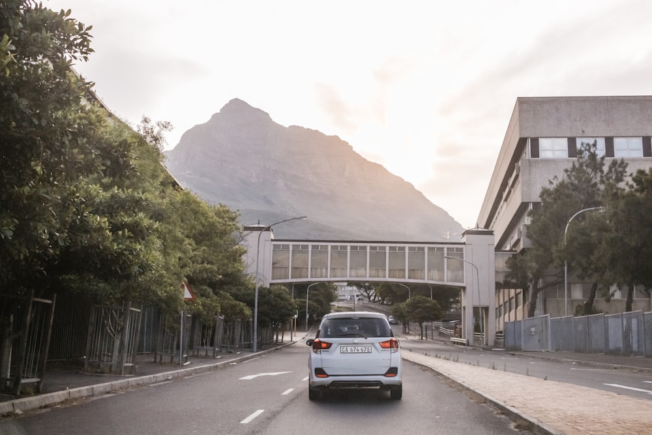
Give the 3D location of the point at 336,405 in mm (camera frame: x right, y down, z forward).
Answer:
(183, 3405, 11875)

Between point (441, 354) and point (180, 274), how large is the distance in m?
21.5

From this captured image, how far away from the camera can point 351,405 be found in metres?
11.8

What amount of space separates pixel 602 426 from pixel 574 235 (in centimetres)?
3110

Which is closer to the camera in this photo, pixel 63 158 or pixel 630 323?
pixel 63 158

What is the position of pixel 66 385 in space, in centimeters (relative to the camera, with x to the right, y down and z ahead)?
(-559, 360, 1408)

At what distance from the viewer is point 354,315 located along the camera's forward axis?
41.9 feet

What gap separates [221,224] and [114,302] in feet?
58.4

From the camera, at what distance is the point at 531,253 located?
52719mm

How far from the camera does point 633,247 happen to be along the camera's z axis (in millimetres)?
27109

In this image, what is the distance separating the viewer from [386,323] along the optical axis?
1262cm

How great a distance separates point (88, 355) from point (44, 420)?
8.45m

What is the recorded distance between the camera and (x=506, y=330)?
58.5 metres

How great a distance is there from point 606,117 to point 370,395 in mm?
57855

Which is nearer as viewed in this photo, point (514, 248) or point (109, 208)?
point (109, 208)

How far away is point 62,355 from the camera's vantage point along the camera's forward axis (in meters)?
21.0

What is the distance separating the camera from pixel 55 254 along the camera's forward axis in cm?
1108

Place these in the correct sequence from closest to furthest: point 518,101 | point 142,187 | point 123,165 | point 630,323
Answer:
point 123,165 < point 142,187 < point 630,323 < point 518,101

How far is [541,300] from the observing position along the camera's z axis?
64.7m

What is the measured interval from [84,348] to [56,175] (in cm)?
1496

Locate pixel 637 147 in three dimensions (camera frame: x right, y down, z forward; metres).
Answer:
(29.94, -6.77, 62.97)

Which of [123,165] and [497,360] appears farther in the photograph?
[497,360]

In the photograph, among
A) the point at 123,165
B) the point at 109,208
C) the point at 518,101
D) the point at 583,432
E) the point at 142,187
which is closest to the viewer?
the point at 583,432
